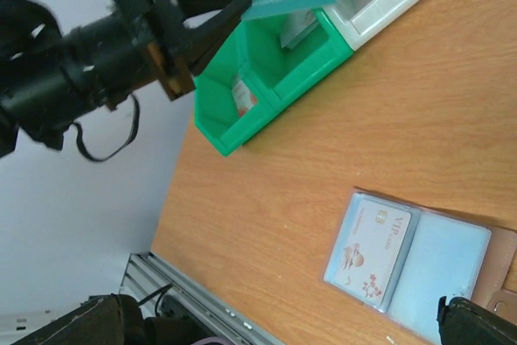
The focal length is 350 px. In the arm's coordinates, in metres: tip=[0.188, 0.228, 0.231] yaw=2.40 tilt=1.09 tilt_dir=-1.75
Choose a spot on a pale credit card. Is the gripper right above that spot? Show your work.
Pale credit card: pixel (373, 227)
Going straight down, the gripper lands at: (510, 329)
Error right in the picture ≈ -0.089 m
Error up in the picture ≈ 0.090 m
Picture right, in the arm's axes = (cos(yaw), sin(yaw)) = (cos(2.40), sin(2.40)) = (-0.737, 0.675)
Picture up, in the arm's axes = (-sin(yaw), cos(yaw)) = (-0.675, -0.737)
Move = error right × picture right + error up × picture up = -0.089 × (-0.737, 0.675) + 0.090 × (-0.675, -0.737) = (0.005, -0.126) m
New position = tip + move = (0.188, 0.228) + (0.005, -0.126) = (0.193, 0.102) m
Distance to move = √(0.005² + (-0.126)²) = 0.126 m
Lined up (within 0.02 m)? 0.126 ≥ 0.02, so no
